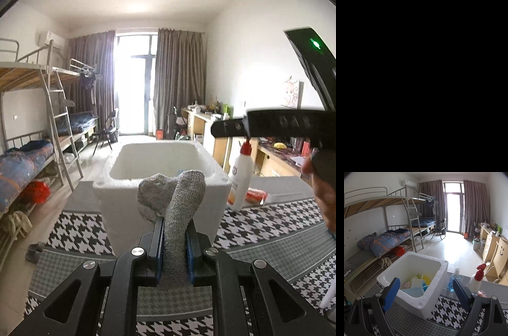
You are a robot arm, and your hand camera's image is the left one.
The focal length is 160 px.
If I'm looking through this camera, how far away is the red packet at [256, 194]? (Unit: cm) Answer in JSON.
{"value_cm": 39.8}

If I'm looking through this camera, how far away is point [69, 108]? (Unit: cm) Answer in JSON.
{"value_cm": 311.3}

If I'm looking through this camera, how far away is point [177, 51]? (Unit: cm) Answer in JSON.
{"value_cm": 294.5}

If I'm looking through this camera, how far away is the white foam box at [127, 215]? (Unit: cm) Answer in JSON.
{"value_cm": 18.8}

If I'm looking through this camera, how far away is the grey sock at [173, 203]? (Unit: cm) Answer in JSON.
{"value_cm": 10.8}

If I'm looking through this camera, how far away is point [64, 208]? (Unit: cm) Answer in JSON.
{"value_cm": 34.9}

